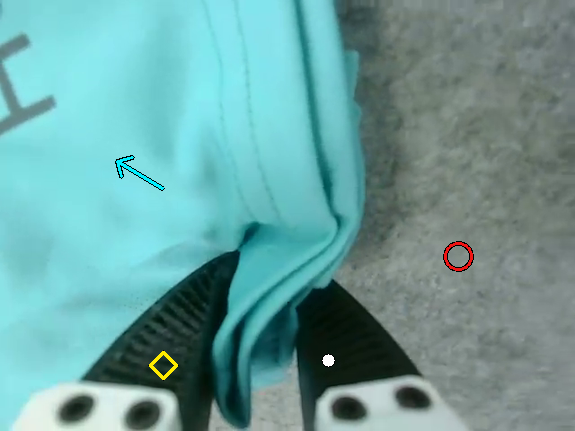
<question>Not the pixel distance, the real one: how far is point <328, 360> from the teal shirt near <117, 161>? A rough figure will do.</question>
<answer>Approximately 0.07 meters</answer>
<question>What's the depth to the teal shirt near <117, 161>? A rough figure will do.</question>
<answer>Approximately 0.11 meters</answer>
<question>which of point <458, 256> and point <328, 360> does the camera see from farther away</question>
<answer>Point <458, 256></answer>
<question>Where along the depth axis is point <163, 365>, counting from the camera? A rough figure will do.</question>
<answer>Approximately 0.09 meters</answer>
